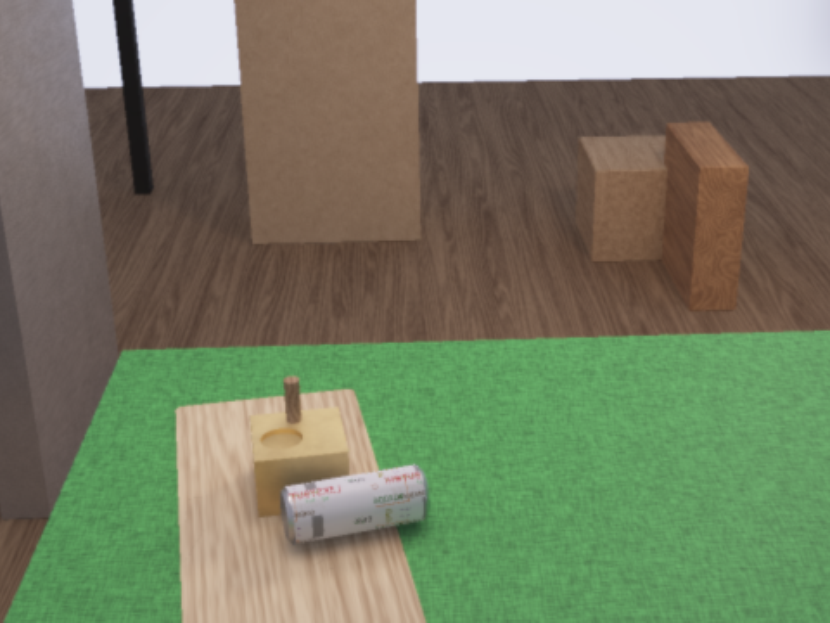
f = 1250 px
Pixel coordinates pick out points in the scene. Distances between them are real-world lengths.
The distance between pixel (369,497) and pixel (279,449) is 11 centimeters.
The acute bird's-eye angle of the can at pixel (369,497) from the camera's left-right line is 16 deg.
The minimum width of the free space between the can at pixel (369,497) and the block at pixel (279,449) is 1 centimeter.
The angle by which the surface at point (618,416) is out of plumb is 90 deg.
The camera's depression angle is 24 deg.
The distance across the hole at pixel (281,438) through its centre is 4 centimeters.
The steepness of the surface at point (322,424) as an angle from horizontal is 0 deg.
